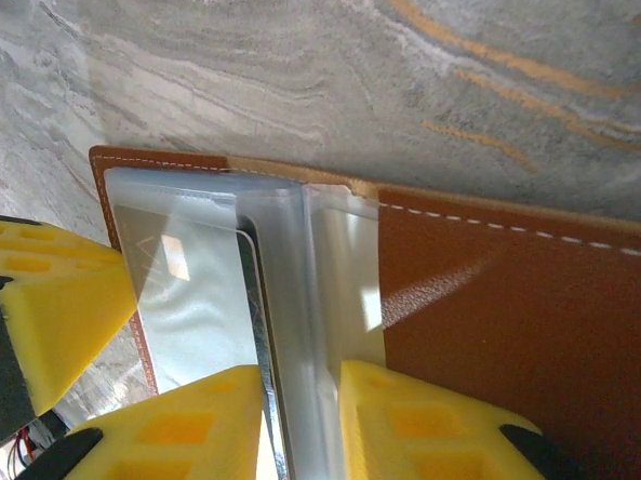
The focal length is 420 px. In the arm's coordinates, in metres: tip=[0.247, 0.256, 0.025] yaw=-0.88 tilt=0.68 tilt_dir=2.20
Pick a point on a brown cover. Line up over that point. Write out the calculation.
Brown cover: at (490, 287)
Going straight down, the gripper lands at: (309, 374)
Offset right in the picture ~ 0.033 m
Offset up in the picture ~ 0.034 m
Picture right, in the arm's axes = (cos(yaw), sin(yaw)) = (cos(-0.88), sin(-0.88)) = (0.637, -0.771)
Picture up, in the arm's axes = (-sin(yaw), cos(yaw)) = (0.771, 0.637)
Move = offset right * picture right + offset up * picture up = 0.033 * (0.637, -0.771) + 0.034 * (0.771, 0.637) = (0.047, -0.004) m
Goal = tip + move = (0.247, 0.256) + (0.047, -0.004) = (0.294, 0.252) m
Distance to move = sqrt(0.047**2 + (-0.004)**2) = 0.047 m
Lined up before moving (within 0.02 m)? 0.047 >= 0.02, so no
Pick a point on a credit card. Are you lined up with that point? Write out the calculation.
Credit card: at (196, 292)
Going straight down, the gripper lands at: (309, 374)
Offset right in the picture ~ -0.033 m
Offset up in the picture ~ 0.012 m
Picture right, in the arm's axes = (cos(yaw), sin(yaw)) = (cos(-0.88), sin(-0.88)) = (0.637, -0.771)
Picture up, in the arm's axes = (-sin(yaw), cos(yaw)) = (0.771, 0.637)
Move = offset right * picture right + offset up * picture up = -0.033 * (0.637, -0.771) + 0.012 * (0.771, 0.637) = (-0.012, 0.033) m
Goal = tip + move = (0.247, 0.256) + (-0.012, 0.033) = (0.235, 0.289) m
Distance to move = sqrt((-0.012)**2 + 0.033**2) = 0.035 m
Lined up (within 0.02 m)? 0.035 >= 0.02, so no
